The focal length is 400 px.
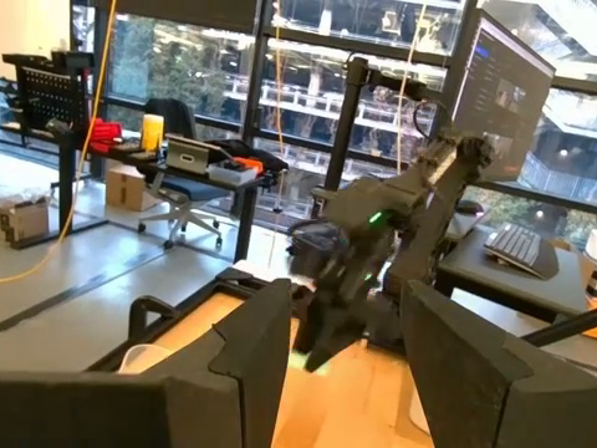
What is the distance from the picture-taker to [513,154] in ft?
4.018

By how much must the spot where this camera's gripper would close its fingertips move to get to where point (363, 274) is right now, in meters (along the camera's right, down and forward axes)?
(0.068, 0.043, 0.390)

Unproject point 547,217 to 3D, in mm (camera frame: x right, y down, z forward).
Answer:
(2013, -55, 3161)

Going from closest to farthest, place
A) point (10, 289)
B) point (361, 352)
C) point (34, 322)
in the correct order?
point (361, 352)
point (34, 322)
point (10, 289)

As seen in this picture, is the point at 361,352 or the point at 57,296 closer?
the point at 361,352

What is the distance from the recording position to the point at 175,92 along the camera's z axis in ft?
12.853

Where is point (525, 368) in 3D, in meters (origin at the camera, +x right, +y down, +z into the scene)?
(0.034, 0.022, 0.059)

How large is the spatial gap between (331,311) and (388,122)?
3055 mm

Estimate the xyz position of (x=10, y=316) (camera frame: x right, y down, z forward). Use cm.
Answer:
(-145.1, 46.8, 205.1)

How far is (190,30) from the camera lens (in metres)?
3.752

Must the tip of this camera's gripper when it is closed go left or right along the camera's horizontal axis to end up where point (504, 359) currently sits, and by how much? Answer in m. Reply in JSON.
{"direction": "right", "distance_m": 0.019}

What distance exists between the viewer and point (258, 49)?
3580 millimetres

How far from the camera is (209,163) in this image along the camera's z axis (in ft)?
7.137

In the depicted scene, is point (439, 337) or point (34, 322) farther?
point (34, 322)

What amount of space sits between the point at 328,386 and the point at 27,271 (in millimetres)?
2526

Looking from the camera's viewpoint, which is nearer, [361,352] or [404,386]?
[404,386]

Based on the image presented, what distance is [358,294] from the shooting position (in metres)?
0.506

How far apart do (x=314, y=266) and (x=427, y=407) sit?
15.75 inches

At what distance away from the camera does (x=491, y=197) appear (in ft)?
10.736

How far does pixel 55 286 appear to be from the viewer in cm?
238.5

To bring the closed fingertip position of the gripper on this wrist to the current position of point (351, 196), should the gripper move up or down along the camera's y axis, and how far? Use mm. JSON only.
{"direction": "up", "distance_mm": 55}

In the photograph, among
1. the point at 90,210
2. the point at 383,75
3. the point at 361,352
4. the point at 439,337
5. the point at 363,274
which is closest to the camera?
the point at 439,337

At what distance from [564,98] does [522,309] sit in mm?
2747

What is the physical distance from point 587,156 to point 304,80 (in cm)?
235.5

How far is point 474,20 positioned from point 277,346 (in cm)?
98.2

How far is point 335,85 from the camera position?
346.3cm

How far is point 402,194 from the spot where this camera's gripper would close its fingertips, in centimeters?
43.4
